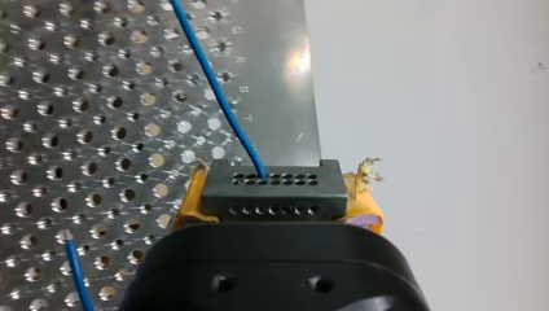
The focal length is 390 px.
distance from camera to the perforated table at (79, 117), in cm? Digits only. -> 24.5
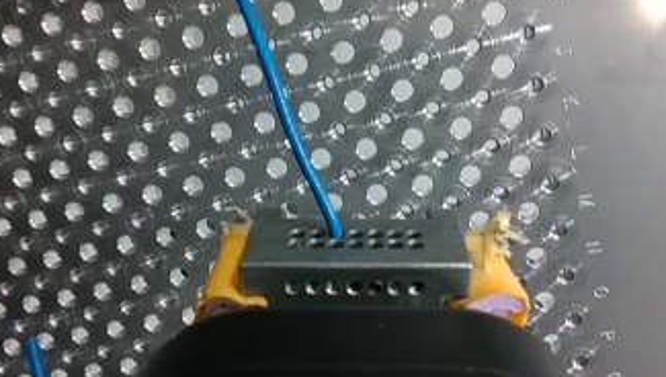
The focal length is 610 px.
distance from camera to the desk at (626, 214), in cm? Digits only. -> 24.5
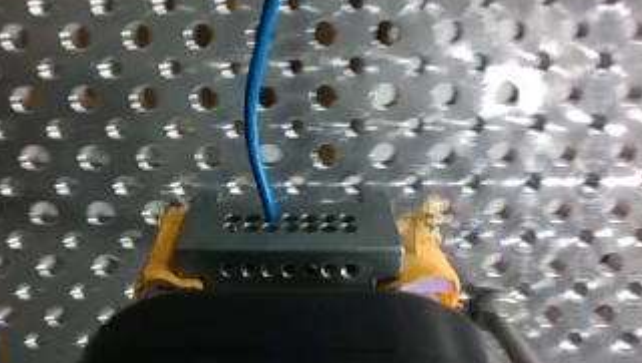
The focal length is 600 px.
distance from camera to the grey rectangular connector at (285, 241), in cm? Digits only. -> 11.5
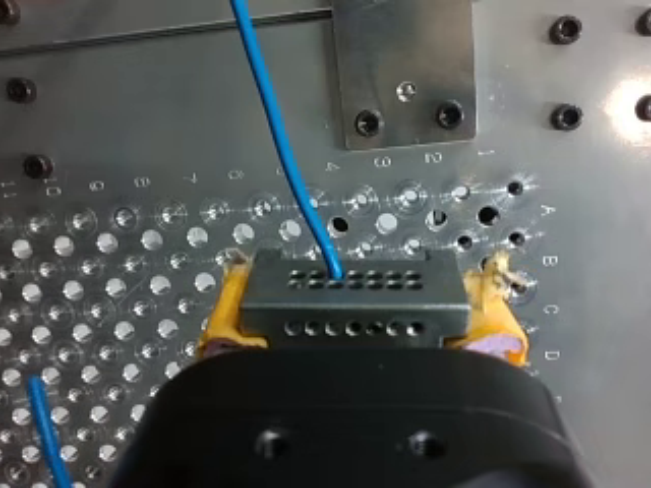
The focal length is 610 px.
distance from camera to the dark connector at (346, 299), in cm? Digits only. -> 11.6
